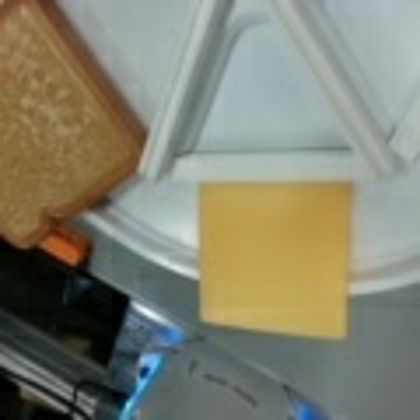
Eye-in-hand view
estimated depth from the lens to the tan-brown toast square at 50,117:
21.8 cm
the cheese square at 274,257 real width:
6.2 cm
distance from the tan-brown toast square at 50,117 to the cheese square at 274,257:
10.8 cm
